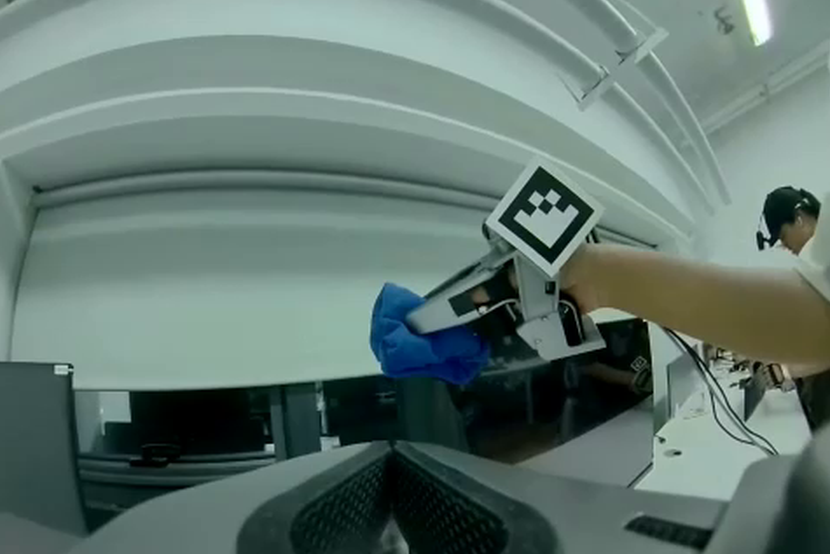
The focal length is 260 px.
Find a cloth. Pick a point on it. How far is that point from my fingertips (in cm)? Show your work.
Where the fingertips would meet: at (403, 430), depth ~ 11.0 cm
Cloth: at (455, 355), depth ~ 27.2 cm
Ahead = object depth - fingertip depth = 27.2 - 11.0 = 16.2 cm
Right of the fingertips ~ 6.6 cm
Down from the fingertips ~ -0.4 cm
Total distance = sqrt(ahead**2 + right**2 + down**2) = sqrt(16.2**2 + 6.6**2 + (-0.4)**2) = 17.5 cm
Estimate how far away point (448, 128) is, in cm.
70.7
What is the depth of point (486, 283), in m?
0.217
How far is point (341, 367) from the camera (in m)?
0.663
